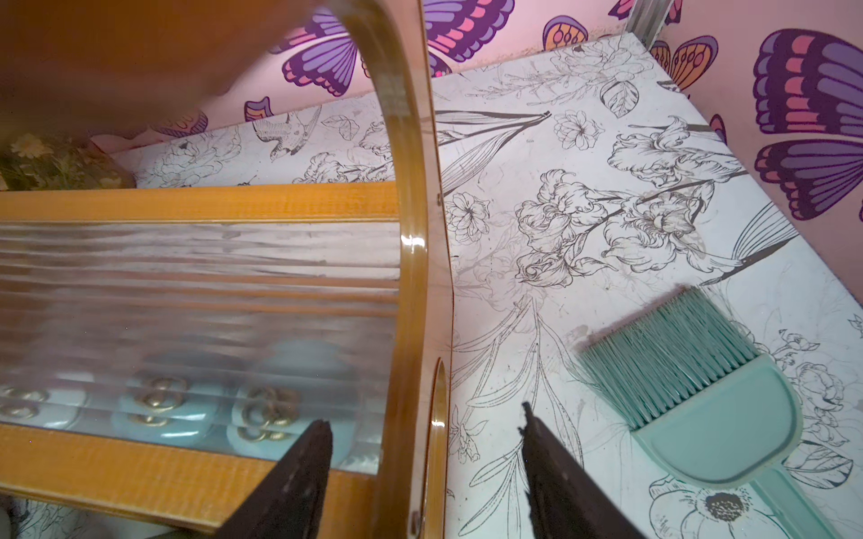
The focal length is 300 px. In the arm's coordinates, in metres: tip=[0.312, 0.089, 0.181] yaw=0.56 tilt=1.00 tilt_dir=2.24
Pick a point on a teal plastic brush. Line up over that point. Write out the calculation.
Teal plastic brush: pixel (705, 399)
Going straight down, the gripper lands at: (426, 437)
Gap right in the image ≈ 0.185 m
Gap up in the image ≈ 0.029 m
Image right, in the arm's axes = (cos(yaw), sin(yaw)) = (cos(0.56), sin(0.56)) = (0.847, 0.531)
Image up, in the arm's axes = (-sin(yaw), cos(yaw)) = (-0.531, 0.847)
Move = gap right × image right + gap up × image up = 0.185 × (0.847, 0.531) + 0.029 × (-0.531, 0.847) = (0.141, 0.123) m
Goal = tip + move = (0.312, 0.089) + (0.141, 0.123) = (0.453, 0.212) m
Length of the move = √(0.141² + 0.123²) = 0.187 m
Lined up before the move (within 0.02 m)? 0.187 ≥ 0.02, so no
